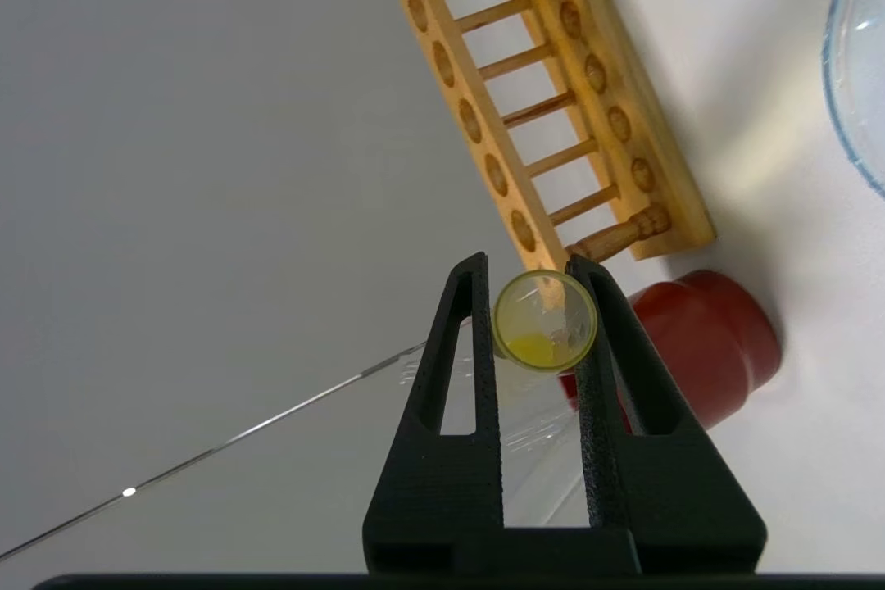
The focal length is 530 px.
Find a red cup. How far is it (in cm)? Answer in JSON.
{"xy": [701, 316], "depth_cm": 25.7}
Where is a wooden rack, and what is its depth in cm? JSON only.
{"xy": [584, 52], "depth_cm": 27.7}
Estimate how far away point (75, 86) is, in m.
0.39
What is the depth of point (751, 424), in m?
0.32
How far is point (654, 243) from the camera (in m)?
0.30
